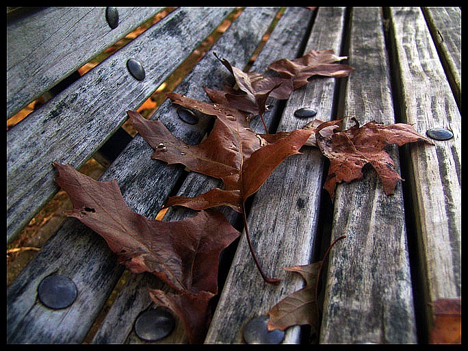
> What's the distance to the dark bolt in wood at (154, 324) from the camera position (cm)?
Around 35.8 cm.
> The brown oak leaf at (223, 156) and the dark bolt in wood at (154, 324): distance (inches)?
Around 5.2 in.
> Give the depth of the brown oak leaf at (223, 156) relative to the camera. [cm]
Around 44.6 cm.
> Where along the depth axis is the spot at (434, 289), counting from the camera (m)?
Around 0.352 m.
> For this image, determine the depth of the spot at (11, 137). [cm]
Around 40.3 cm.
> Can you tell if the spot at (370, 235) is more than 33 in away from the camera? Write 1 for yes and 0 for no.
0
